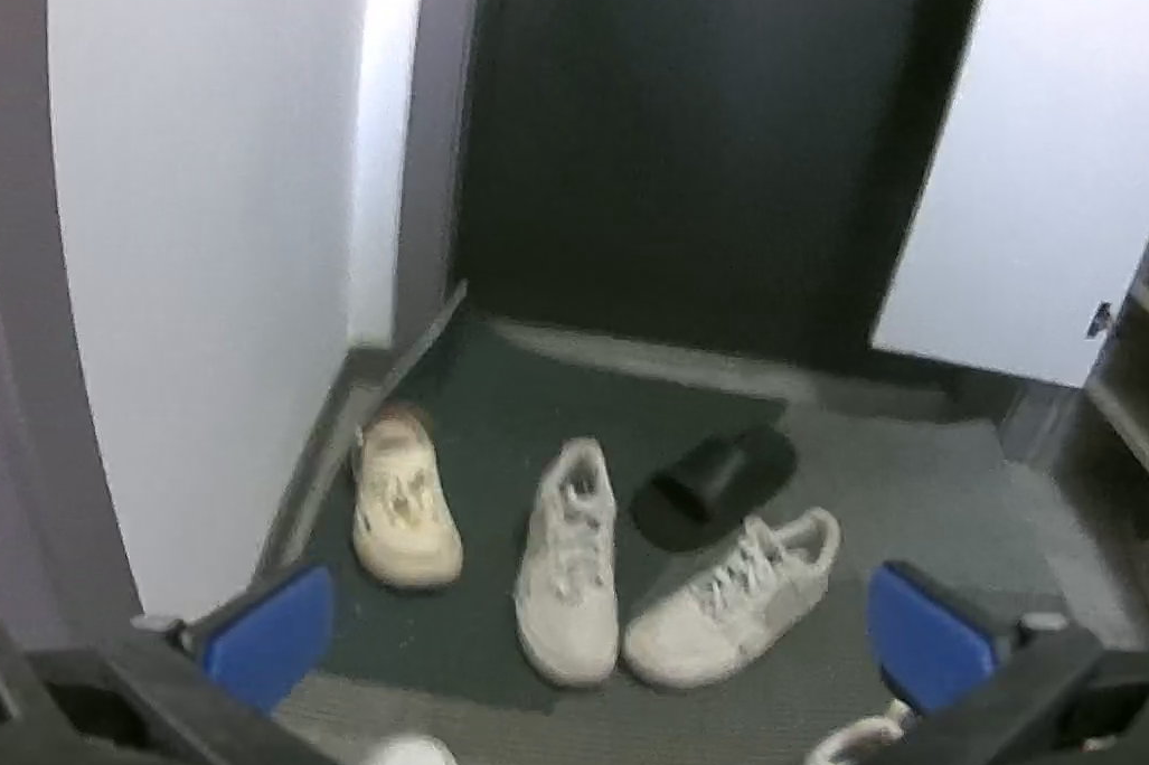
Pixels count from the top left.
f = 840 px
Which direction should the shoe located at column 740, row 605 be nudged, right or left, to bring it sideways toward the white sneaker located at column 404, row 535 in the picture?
Left.
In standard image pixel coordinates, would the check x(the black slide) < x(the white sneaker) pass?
No.
